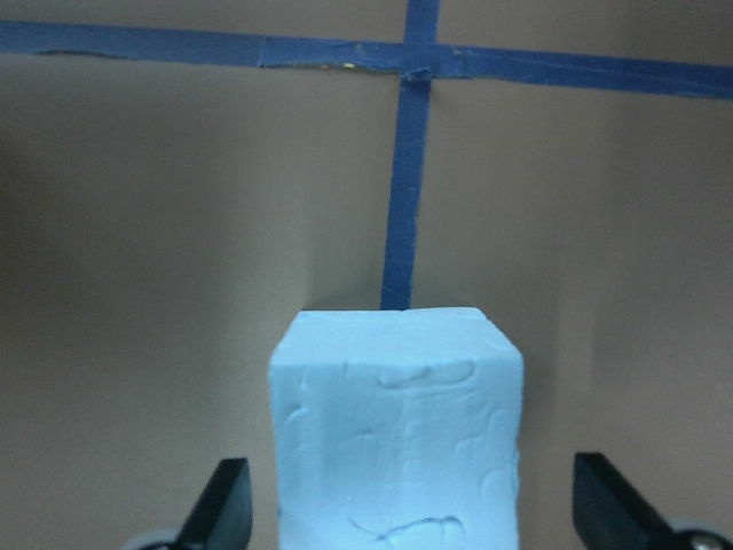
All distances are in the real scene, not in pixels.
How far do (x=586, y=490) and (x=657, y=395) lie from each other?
0.209 ft

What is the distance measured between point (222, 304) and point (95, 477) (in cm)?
8.1

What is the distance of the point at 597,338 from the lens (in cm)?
17.9

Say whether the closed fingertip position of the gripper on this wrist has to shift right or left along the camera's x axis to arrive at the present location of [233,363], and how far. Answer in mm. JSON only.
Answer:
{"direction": "left", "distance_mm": 59}

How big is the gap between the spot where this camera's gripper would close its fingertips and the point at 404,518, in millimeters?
33

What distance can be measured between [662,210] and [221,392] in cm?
15.9

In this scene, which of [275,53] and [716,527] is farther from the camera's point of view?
[716,527]

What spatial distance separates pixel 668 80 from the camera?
166mm

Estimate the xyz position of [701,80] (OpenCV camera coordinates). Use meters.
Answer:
(0.104, -0.061, 0.165)

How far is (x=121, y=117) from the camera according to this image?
0.564 feet

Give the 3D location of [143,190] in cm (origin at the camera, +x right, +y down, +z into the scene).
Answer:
(-7.4, -2.8, 17.6)

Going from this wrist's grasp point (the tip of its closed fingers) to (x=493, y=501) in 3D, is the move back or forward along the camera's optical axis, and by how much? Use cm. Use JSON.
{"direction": "back", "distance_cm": 3.4}

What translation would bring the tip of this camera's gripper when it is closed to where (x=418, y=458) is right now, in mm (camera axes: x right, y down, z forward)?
(0, -15, -36)

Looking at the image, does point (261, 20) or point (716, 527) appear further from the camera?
point (716, 527)

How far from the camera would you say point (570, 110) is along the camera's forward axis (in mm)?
168

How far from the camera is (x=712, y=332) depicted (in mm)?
177

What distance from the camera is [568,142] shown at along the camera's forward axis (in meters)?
0.169

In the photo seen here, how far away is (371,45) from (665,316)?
0.131 m

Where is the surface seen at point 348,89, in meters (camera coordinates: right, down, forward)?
(-0.006, -0.059, 0.169)

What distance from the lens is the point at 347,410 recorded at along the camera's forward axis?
12.3 cm

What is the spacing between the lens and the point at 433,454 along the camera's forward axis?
0.124 metres

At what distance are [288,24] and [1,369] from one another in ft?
0.505

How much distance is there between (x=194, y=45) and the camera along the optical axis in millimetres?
168

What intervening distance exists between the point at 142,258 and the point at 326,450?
0.320 feet
